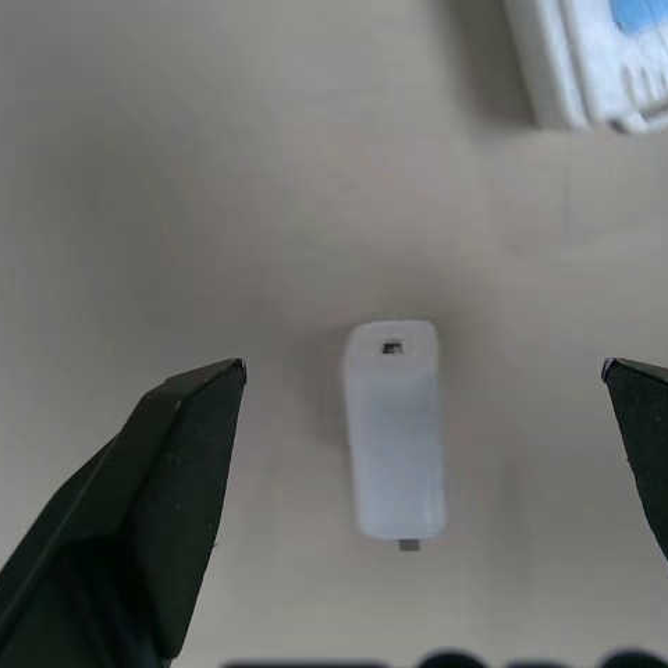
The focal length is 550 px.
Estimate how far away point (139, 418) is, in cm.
7.2
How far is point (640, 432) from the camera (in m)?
0.092
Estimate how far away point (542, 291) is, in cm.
14.3
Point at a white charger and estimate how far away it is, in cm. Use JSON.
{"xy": [395, 433], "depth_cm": 13.2}
